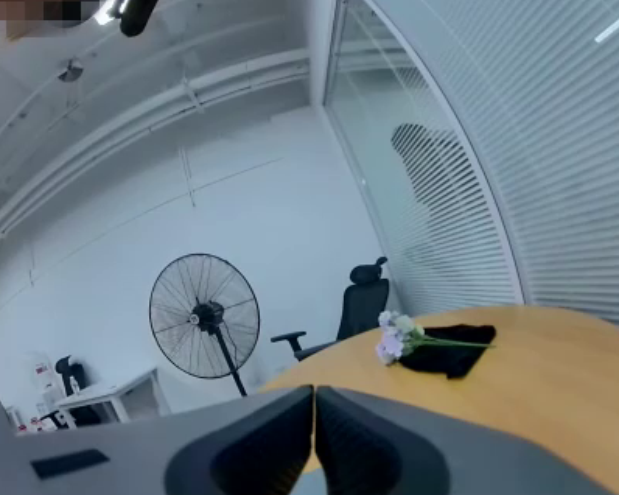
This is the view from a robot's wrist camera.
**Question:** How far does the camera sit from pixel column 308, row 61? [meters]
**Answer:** 1.80

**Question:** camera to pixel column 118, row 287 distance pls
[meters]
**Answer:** 1.88

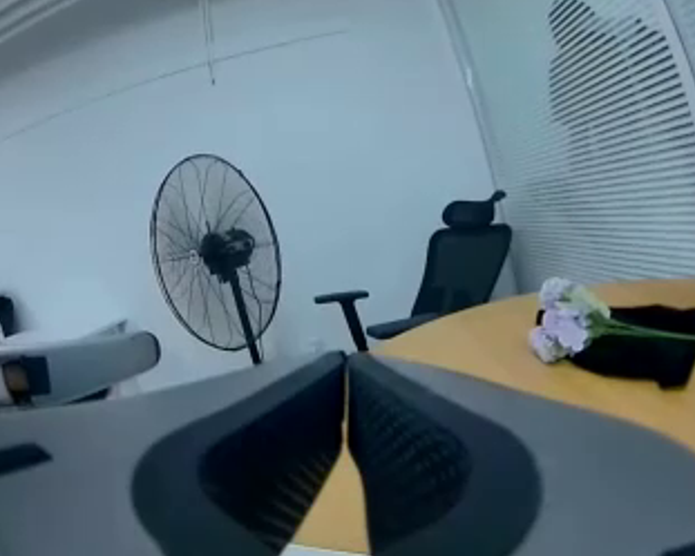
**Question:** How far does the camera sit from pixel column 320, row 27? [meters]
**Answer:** 1.59

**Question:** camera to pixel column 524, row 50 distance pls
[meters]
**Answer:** 0.96

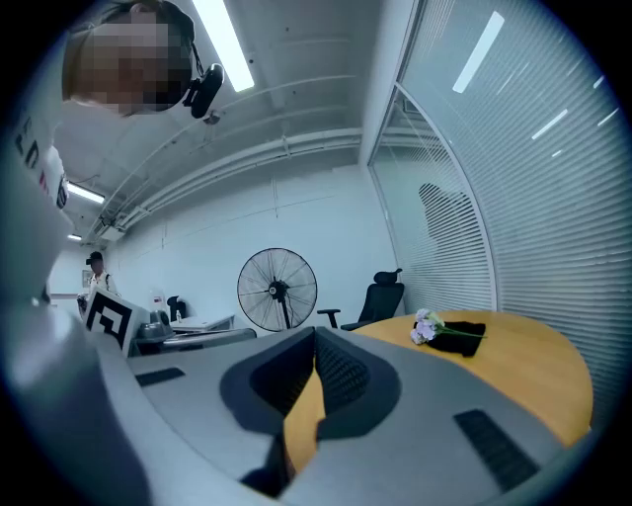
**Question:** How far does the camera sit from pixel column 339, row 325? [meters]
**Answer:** 1.75

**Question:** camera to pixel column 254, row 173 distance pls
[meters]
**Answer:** 2.18

